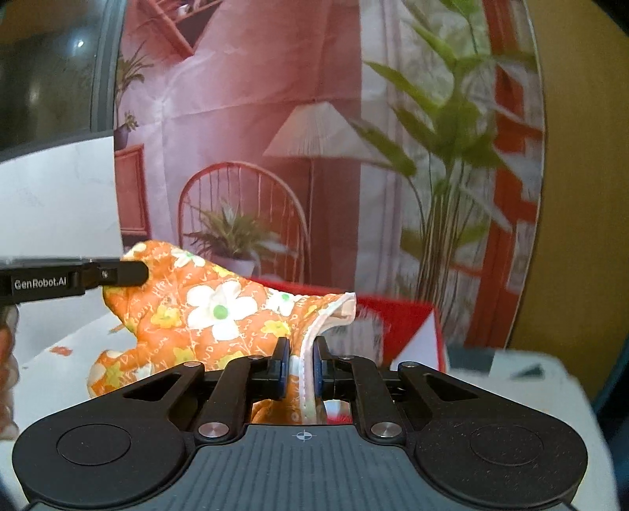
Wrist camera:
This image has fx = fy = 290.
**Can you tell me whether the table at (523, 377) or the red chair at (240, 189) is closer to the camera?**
the table

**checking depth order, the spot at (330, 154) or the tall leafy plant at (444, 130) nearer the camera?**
the tall leafy plant at (444, 130)

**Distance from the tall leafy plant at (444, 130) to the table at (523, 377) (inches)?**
18.7 inches

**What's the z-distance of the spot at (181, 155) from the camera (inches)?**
28.0 inches

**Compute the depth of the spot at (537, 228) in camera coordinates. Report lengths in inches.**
17.4 inches

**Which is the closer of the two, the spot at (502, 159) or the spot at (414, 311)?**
the spot at (414, 311)

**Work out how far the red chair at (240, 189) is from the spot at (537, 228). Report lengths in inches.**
26.7 inches

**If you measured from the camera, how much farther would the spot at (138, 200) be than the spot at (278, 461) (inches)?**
30.7 inches

